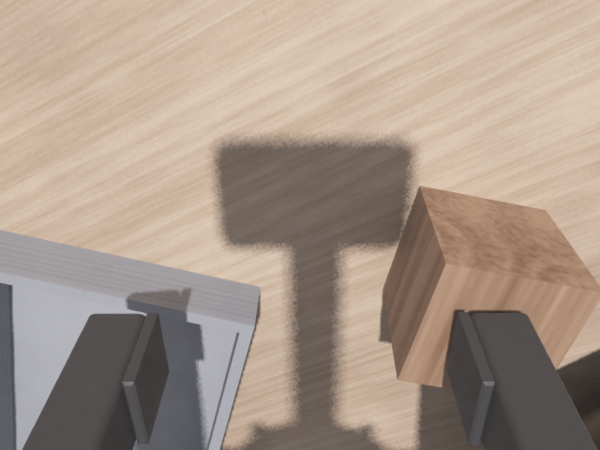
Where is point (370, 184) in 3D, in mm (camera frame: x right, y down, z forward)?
(18, -11, 143)

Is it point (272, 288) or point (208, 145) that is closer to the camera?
point (208, 145)

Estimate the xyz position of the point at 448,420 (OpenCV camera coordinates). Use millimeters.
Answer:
(51, 68, 190)

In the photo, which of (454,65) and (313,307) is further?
(313,307)

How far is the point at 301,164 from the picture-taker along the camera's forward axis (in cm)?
14.0

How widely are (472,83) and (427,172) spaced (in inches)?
0.95

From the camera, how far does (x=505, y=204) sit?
0.143 m

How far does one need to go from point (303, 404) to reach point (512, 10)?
0.136m

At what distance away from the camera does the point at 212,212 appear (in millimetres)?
149

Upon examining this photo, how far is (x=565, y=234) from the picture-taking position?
14.9 cm

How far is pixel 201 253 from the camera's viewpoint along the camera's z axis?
156 mm

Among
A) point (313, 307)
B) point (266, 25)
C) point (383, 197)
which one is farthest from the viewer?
point (313, 307)

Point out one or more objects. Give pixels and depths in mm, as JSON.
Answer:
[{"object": "cube", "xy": [480, 277], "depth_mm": 114}, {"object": "tray", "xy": [131, 285], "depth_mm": 148}]

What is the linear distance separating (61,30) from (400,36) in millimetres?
77

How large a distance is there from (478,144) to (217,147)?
0.065m

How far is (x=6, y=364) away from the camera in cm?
17.3

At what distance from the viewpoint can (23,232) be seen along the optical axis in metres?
0.154

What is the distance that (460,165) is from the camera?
13.9cm
